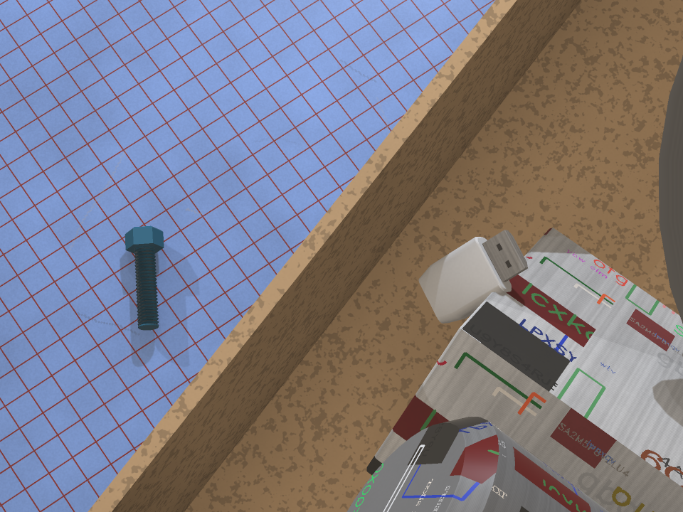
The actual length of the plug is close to 34 mm.
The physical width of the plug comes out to 18 mm.
